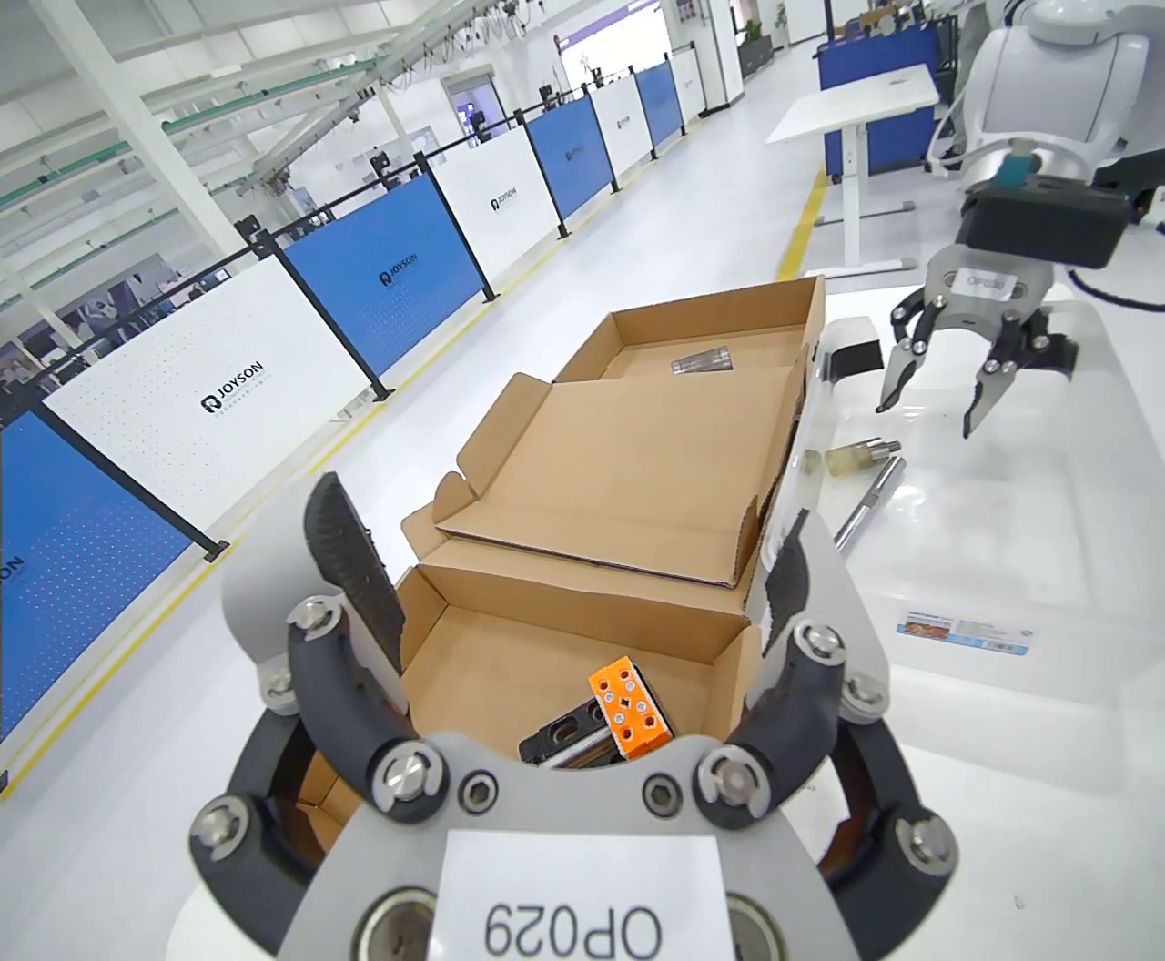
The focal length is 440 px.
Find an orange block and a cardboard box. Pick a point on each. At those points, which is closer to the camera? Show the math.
Orange block: pixel (629, 705), depth ~ 27.1 cm
Cardboard box: pixel (582, 510), depth ~ 42.9 cm
Comparison: 27.1 < 42.9
Answer: orange block
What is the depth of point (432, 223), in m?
3.295
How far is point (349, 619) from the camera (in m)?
0.080
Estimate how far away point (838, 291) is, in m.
1.869
